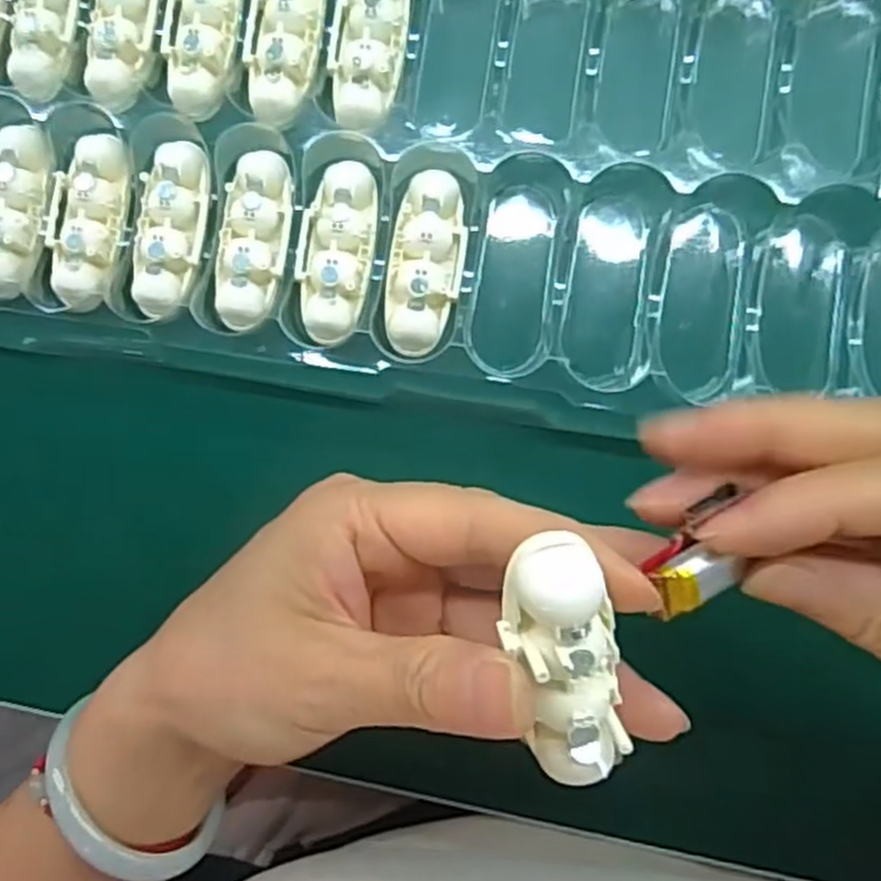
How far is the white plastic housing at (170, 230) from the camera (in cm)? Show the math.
Opposite edges: (182, 139), (157, 321)
Actual span ≈ 6.6 cm
Apparent span = √((182 - 157)² + (321 - 139)²) = 184 px
Focal length ≈ 780 px
Distance = focal length × actual span / apparent span = 780 × 6.6 / 184 = 28.0 cm
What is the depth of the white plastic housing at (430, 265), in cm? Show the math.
Opposite edges: (437, 169), (413, 360)
Actual span ≈ 6.6 cm
Apparent span = √((437 - 413)² + (360 - 169)²) = 193 px
Distance = focal length × actual span / apparent span = 780 × 6.6 / 193 = 26.7 cm
